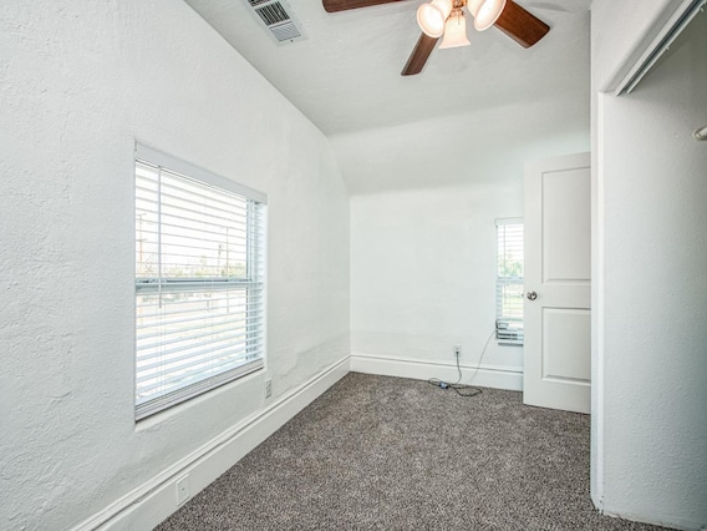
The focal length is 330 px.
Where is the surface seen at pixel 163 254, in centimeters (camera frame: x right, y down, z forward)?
(-92, -5, 154)

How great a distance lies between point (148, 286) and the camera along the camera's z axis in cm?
146

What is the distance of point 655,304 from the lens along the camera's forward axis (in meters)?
1.43

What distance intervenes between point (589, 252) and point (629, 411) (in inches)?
59.7

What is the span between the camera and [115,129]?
1.29 meters

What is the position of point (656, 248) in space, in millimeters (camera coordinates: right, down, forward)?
(1298, -72, 1434)

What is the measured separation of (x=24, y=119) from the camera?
1.02 m

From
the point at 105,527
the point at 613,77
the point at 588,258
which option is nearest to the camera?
the point at 105,527

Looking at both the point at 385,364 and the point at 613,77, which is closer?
the point at 613,77

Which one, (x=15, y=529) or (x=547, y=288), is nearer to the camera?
(x=15, y=529)

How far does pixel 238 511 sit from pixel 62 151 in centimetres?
165

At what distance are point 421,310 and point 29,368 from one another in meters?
3.02

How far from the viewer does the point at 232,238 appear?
1985 millimetres

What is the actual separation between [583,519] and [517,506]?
10.4 inches

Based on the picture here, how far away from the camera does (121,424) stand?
4.22ft

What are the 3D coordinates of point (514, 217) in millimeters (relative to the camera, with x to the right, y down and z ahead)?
(1526, -455, 3137)

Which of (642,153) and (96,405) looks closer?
(96,405)

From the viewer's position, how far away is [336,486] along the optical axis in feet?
5.46

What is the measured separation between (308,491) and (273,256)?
142 centimetres

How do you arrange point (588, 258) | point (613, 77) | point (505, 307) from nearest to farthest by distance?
point (613, 77), point (588, 258), point (505, 307)

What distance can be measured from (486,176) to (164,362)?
9.95 feet

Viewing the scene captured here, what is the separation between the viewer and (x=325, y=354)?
10.1 feet

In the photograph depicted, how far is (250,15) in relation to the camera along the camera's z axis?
1685 mm
